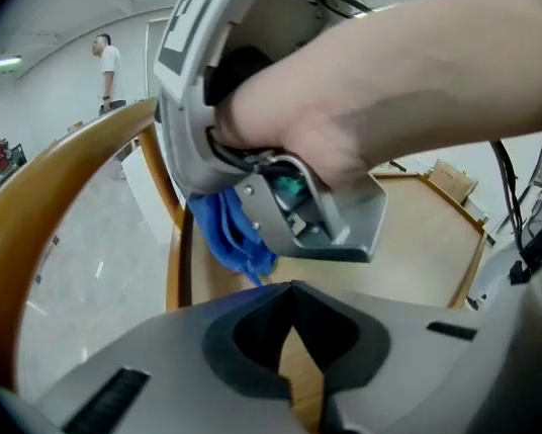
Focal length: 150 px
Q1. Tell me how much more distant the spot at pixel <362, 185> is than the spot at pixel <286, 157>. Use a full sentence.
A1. The spot at pixel <362, 185> sits deeper in the scene than the spot at pixel <286, 157>, by 1.0 inches.

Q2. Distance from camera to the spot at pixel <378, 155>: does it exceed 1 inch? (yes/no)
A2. Yes

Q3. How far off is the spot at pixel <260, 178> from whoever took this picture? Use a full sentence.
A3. The camera's distance to the spot at pixel <260, 178> comes out to 3.3 inches.

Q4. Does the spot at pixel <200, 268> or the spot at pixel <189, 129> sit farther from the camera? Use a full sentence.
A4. Between the spot at pixel <200, 268> and the spot at pixel <189, 129>, the one lying at greater depth is the spot at pixel <200, 268>.

